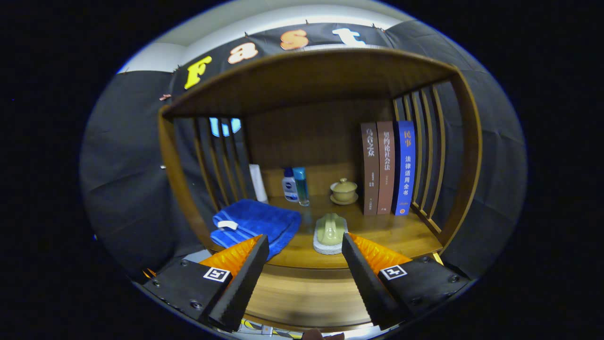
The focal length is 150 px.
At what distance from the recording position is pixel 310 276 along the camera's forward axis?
0.839 feet

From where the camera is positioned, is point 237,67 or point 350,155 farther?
point 350,155

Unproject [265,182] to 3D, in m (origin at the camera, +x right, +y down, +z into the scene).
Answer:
(-0.159, 0.027, 0.605)

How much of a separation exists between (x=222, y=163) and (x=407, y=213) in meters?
0.560

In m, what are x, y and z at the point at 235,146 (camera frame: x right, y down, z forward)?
(-0.235, -0.116, 0.475)

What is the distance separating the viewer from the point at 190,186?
102.6 centimetres

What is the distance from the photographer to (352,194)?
0.451m

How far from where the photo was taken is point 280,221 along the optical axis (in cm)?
33.1

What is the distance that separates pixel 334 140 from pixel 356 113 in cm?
12.9

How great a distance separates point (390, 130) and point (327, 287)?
1.406ft

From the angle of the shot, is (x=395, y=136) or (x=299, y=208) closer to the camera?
(x=395, y=136)

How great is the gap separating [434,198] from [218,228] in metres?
0.499

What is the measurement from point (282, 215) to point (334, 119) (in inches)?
14.38

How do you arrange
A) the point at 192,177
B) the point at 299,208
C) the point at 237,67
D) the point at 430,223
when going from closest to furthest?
1. the point at 237,67
2. the point at 430,223
3. the point at 299,208
4. the point at 192,177

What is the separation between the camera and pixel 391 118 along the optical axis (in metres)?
0.414

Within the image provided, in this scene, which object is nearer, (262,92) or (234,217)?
(262,92)

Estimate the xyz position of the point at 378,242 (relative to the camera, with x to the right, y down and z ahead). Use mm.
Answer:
(155, 161, 271)

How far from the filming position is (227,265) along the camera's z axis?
78 mm

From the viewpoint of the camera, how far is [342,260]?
0.247 m

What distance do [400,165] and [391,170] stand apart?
0.028m

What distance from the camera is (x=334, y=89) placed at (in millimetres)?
303

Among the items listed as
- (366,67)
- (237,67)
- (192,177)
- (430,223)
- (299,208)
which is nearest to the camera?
(237,67)

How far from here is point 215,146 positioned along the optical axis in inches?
15.30
